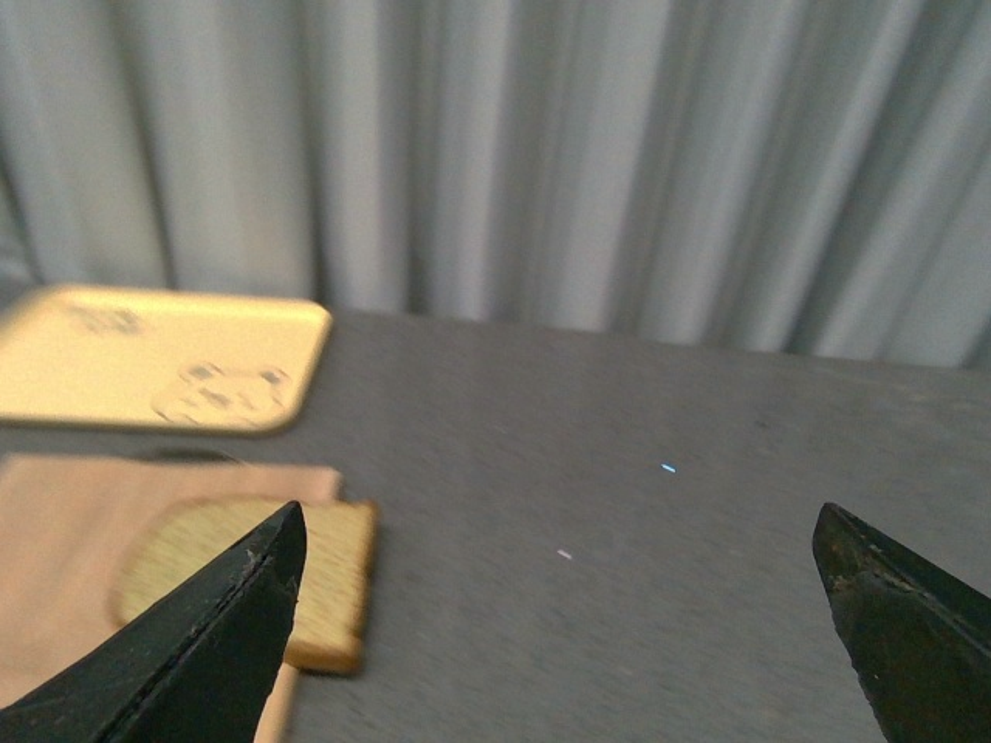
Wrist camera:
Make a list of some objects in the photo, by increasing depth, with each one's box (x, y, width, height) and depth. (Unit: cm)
slice of bread: [111, 498, 267, 175]; 36.6 cm
brown cutting board: [0, 455, 341, 288]; 40.9 cm
yellow tray: [0, 285, 331, 148]; 59.3 cm
gray curtain: [0, 0, 991, 367]; 67.0 cm

